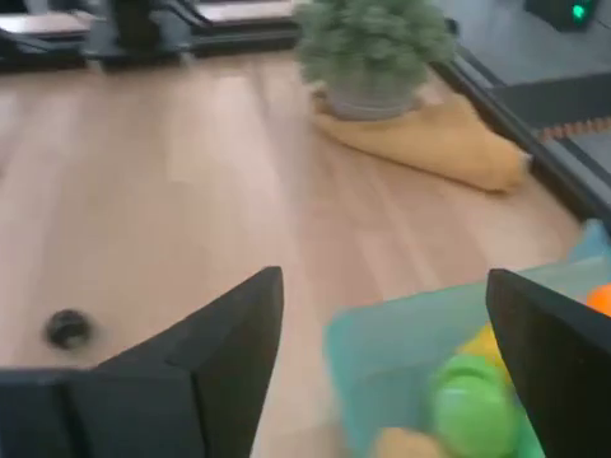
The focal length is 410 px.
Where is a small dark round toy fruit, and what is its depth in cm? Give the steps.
Location: (69, 325)
Edges: (68, 309), (68, 349)
Size in pixels = 349 − 309 = 40 px
True size ≈ 2.4 cm
Depth = focal length × true size / size in pixels = 410 × 2.4 / 40 = 24.6 cm
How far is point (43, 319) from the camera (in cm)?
27.0
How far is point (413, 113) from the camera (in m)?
0.423
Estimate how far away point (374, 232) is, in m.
0.341
